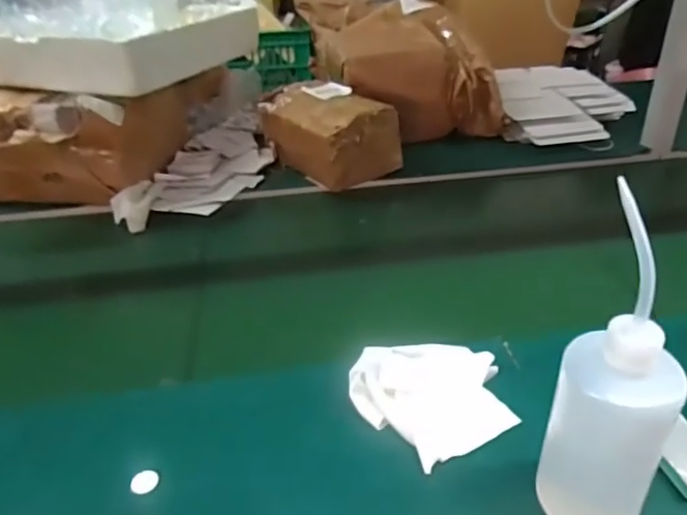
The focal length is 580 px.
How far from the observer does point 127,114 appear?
2.804 feet

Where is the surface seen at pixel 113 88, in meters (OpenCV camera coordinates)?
(-0.315, -0.233, 0.828)

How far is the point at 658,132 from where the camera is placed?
952 millimetres

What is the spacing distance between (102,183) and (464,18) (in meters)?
1.222

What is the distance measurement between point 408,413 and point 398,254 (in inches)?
21.66

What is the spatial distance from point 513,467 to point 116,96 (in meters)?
0.700

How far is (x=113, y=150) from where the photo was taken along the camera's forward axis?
841 mm

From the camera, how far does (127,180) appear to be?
86.4cm

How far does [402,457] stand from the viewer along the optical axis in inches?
18.51

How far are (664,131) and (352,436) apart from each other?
790mm

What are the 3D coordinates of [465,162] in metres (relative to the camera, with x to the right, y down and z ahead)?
(0.218, -0.170, 1.033)

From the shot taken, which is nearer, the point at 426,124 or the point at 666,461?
the point at 666,461

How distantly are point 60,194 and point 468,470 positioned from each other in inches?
27.70

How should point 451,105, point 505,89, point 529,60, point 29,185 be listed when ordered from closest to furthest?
point 29,185 < point 451,105 < point 505,89 < point 529,60

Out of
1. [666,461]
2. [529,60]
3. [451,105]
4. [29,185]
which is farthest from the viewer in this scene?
[529,60]

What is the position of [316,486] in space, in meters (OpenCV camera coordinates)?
(-0.021, 0.178, 0.455)

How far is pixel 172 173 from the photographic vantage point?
0.928 meters

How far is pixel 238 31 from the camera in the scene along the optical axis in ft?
3.327

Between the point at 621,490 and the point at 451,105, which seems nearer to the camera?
the point at 621,490

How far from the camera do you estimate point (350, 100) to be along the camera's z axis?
90.7cm

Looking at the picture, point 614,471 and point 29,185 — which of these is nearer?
point 614,471

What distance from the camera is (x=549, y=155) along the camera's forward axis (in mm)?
998

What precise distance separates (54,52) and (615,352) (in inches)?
31.21
